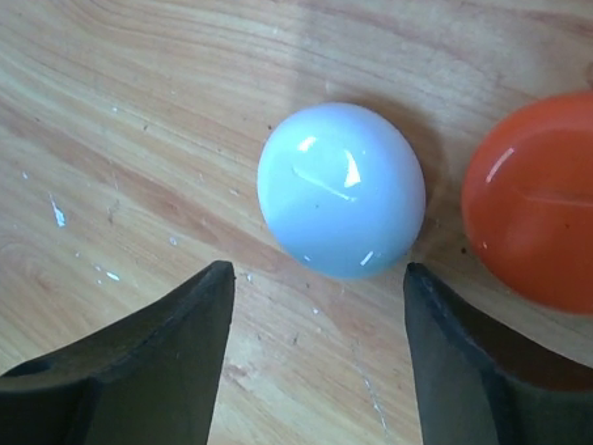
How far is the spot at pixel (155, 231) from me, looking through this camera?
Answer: About 21.5 centimetres
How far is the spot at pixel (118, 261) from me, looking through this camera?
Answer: About 24.0 centimetres
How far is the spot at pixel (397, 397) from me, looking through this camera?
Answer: About 16.9 centimetres
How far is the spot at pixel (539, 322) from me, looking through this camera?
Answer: About 13.1 centimetres
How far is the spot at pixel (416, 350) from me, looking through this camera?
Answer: About 12.7 centimetres
